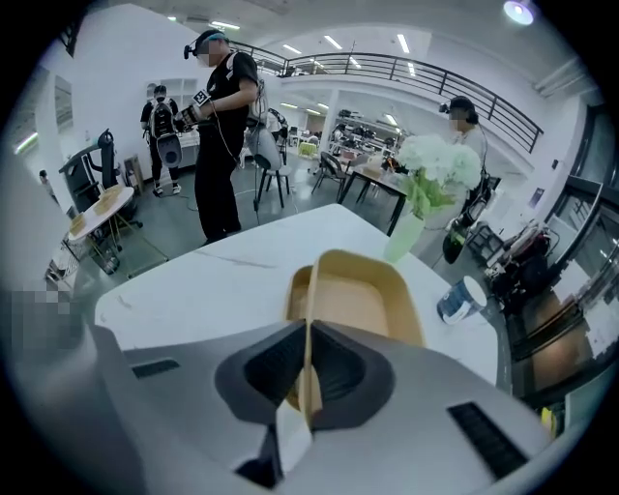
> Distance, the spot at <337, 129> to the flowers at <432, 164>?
4.626 m
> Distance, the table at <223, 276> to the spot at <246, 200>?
1.917 m
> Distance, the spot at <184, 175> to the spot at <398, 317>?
3.599 m
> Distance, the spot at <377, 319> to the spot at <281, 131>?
3.124 m
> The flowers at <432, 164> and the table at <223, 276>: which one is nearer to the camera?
The flowers
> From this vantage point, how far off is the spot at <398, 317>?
0.148 m
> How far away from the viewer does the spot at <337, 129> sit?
3.389 m
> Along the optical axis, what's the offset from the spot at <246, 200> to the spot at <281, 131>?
0.395 m
